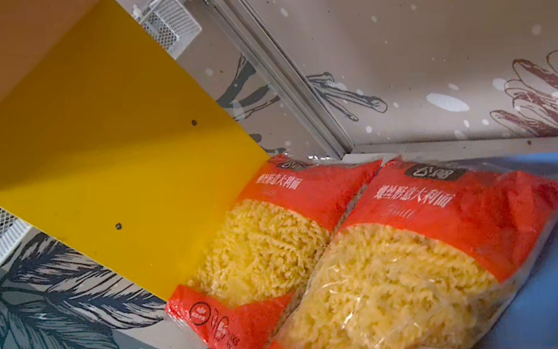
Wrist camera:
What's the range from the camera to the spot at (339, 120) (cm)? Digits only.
77.3
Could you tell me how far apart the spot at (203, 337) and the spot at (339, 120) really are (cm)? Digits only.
48.2
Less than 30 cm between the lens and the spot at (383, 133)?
No.
